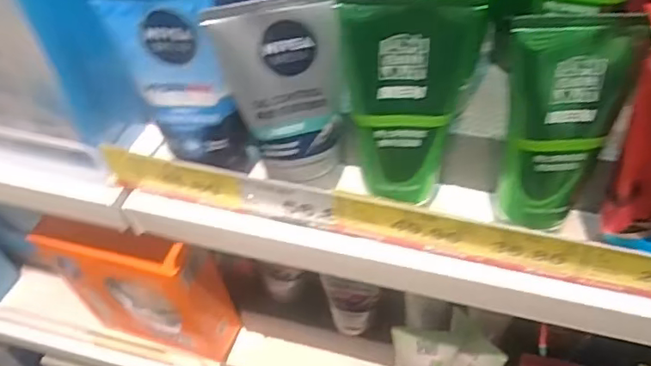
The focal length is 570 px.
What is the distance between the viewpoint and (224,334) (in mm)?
609

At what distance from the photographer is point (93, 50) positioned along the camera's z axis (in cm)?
36.5

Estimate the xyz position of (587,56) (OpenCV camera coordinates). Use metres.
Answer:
(0.120, -0.058, 0.256)

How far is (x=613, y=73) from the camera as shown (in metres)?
0.26

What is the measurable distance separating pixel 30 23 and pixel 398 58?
0.20m

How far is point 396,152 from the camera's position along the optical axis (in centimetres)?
31.1

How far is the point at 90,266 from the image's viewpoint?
525 millimetres

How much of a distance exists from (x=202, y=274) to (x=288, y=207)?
0.694 ft

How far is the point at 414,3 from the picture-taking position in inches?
10.40

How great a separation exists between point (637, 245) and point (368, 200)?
0.15m

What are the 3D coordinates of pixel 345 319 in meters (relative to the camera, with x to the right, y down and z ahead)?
(0.021, 0.136, 0.562)

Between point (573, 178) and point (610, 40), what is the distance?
7.9cm

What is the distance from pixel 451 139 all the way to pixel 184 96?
6.25 inches

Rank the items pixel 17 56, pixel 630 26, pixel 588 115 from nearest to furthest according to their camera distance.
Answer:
pixel 630 26 → pixel 588 115 → pixel 17 56

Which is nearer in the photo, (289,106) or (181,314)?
(289,106)

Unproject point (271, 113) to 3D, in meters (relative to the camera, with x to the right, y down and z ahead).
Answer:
(-0.029, -0.038, 0.318)

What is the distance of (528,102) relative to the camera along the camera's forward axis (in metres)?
0.28

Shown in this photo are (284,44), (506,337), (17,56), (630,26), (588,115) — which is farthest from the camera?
(506,337)

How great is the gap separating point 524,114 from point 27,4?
262mm

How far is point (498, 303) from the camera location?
387mm

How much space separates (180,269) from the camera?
480 millimetres

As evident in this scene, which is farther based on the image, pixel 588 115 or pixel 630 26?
pixel 588 115
